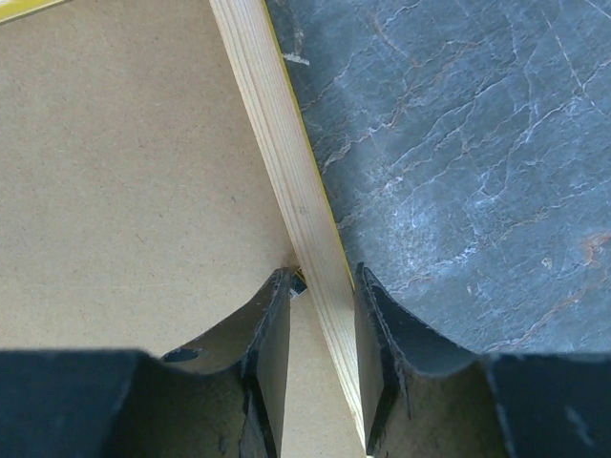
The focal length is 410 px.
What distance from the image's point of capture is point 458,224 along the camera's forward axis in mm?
158

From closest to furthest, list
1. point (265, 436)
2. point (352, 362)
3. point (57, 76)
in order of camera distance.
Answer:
point (265, 436) → point (57, 76) → point (352, 362)

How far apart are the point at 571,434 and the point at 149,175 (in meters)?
0.147

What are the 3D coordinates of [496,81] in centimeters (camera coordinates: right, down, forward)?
(6.9, -5.3, 14.5)

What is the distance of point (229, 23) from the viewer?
13.5 cm

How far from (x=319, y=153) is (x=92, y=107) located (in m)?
0.080

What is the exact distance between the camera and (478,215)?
157mm

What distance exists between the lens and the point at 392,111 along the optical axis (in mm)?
148

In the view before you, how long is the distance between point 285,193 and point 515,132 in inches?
3.46

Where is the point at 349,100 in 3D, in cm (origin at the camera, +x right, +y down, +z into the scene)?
(1.6, -4.6, 14.8)

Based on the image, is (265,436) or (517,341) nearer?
(265,436)

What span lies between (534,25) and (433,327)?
12.0cm

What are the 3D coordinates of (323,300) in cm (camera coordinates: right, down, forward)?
(0.7, 2.7, 15.8)

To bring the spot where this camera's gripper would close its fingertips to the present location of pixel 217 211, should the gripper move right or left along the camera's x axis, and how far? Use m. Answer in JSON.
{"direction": "left", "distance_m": 0.039}

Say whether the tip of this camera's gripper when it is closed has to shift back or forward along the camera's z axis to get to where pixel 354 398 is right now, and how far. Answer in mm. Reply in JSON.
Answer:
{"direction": "forward", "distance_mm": 19}

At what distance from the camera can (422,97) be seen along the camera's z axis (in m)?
0.147

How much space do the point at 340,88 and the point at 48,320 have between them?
0.470ft

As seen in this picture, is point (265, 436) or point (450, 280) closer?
point (265, 436)

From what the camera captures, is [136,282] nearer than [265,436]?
No

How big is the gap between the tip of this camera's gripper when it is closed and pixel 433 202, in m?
0.051

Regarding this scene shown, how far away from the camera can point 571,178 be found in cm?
15.2

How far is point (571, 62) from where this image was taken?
0.466 ft

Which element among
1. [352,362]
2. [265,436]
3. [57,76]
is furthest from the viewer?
[352,362]

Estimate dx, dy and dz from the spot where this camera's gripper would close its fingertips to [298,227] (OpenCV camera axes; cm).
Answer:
(-0.9, -1.8, 0.2)

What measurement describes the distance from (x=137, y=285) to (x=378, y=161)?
103mm

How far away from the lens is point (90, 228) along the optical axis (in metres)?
0.156

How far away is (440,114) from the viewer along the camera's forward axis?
0.486 feet
